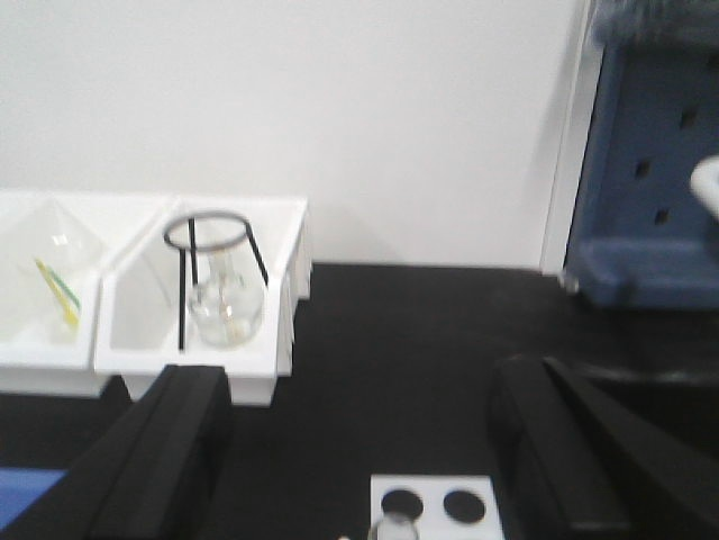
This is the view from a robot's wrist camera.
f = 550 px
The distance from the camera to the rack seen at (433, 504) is 11.9 in.
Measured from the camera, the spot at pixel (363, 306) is 25.5 in away.
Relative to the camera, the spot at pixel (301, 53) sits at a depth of 24.5 in.
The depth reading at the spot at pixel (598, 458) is 3.3 in.
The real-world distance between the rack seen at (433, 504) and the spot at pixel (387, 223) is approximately 17.5 in.
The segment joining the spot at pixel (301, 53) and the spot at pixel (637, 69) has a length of 14.0 in.
